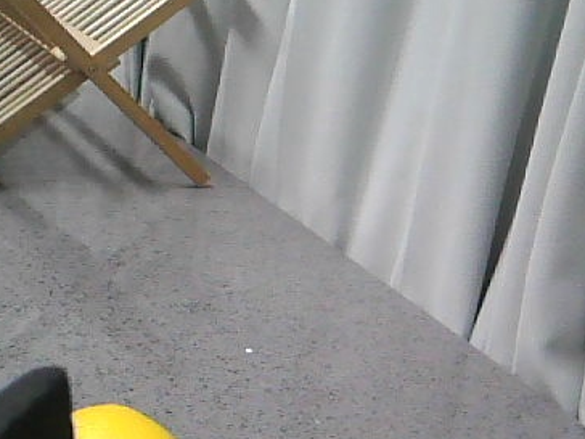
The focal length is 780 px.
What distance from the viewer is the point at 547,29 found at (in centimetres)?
62.3

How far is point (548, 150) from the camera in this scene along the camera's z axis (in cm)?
58.5

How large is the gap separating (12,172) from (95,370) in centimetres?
39.0

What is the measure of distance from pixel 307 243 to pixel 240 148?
0.675 ft

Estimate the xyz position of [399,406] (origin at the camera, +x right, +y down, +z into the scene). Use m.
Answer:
(0.078, 0.136, 0.573)

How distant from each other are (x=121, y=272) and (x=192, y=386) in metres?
0.178

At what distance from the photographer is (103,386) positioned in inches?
21.37

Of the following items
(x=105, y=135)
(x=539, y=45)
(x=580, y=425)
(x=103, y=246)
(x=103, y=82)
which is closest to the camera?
(x=580, y=425)

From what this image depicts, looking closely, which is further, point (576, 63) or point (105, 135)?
point (105, 135)

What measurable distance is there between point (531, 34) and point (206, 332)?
353mm

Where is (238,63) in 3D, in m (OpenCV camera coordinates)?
(-0.065, -0.189, 0.961)

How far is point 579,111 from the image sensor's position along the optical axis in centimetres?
55.1

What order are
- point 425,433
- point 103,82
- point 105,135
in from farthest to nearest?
point 105,135, point 103,82, point 425,433

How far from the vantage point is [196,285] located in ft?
2.304

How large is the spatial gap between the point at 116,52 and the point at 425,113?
1.062 ft

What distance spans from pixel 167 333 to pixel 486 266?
276 mm

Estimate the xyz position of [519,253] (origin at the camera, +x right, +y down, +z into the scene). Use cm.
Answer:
(18.4, 2.8, 62.4)

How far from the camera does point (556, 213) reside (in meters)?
0.577

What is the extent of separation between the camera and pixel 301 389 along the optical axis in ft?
1.884

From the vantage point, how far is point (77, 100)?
1191mm

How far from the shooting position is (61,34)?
2.630 feet

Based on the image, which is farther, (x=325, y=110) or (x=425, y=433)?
(x=325, y=110)

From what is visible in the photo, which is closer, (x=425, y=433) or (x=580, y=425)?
(x=425, y=433)
